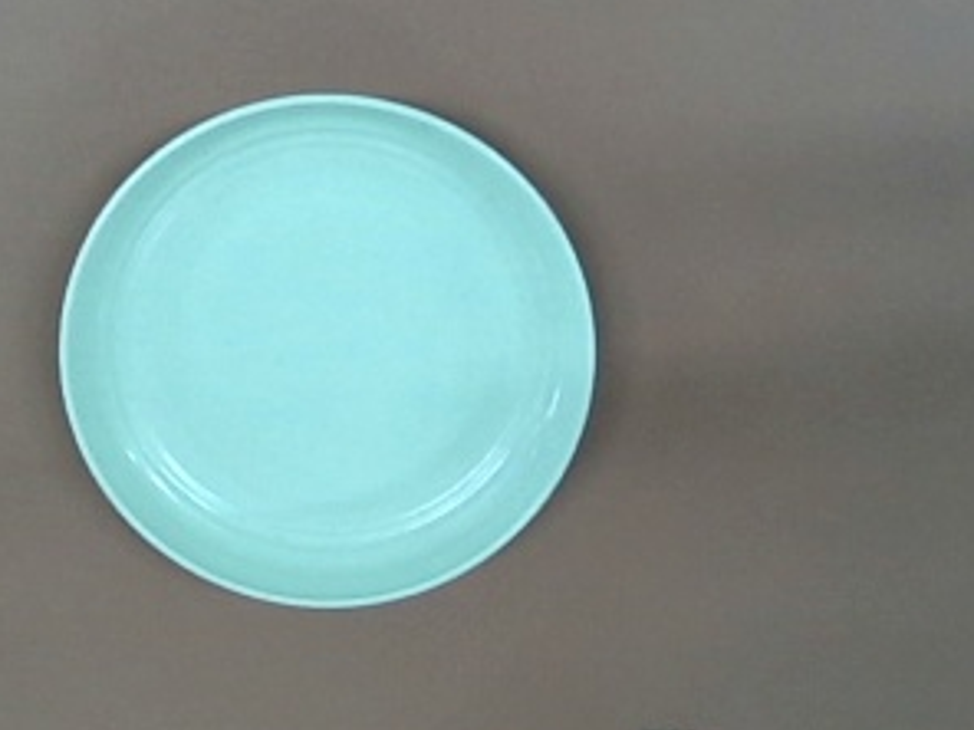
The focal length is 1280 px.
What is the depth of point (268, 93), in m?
0.472
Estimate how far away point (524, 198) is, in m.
0.460
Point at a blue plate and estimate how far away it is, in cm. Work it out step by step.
Location: (327, 327)
Opposite edges: (60, 351), (593, 351)
Apparent span = 593 - 60 = 533 px
Actual span ≈ 19.9 cm
Depth = focal length · actual span / apparent span = 1280 · 19.9 / 533 = 47.8 cm
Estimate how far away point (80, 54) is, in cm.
46.9
